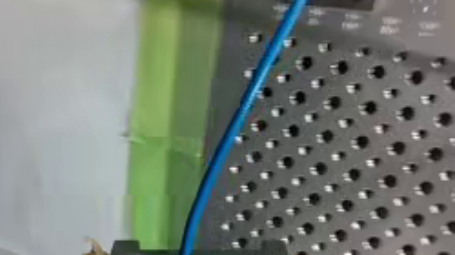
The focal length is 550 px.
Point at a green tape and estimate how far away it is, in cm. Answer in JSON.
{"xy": [179, 11], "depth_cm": 32.8}
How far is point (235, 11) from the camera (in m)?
0.32
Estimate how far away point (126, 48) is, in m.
0.35
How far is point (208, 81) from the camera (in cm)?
33.6
